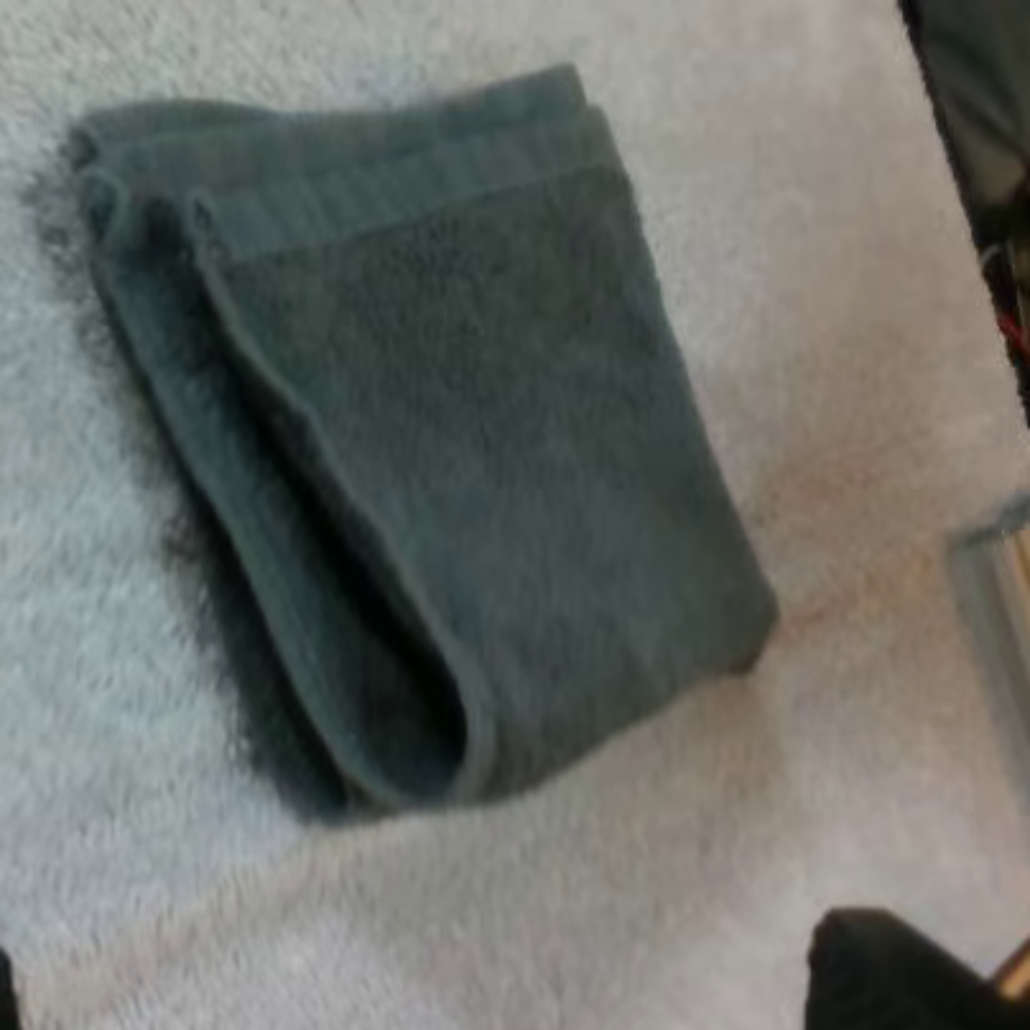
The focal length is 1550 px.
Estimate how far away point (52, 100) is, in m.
0.30
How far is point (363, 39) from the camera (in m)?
0.36
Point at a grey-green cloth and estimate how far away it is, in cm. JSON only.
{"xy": [391, 325], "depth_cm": 32.9}
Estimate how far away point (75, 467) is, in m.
0.28
